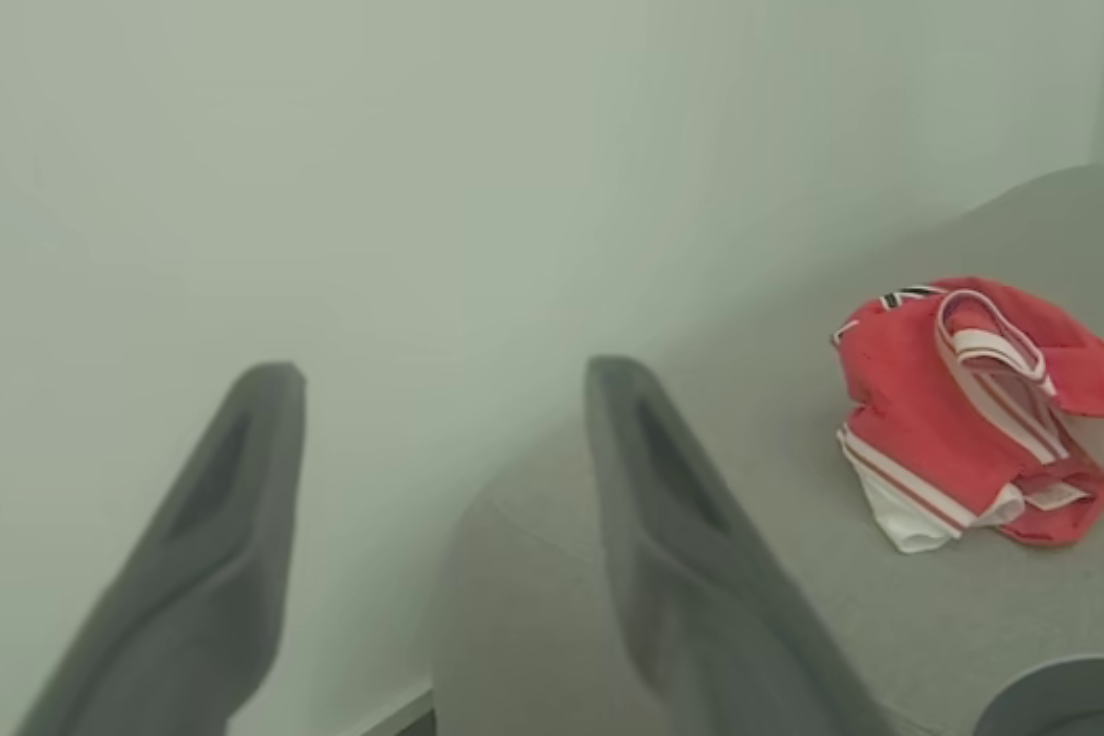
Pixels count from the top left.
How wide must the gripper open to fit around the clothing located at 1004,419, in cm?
15.8 cm
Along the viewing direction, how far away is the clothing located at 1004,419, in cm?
55.0 cm
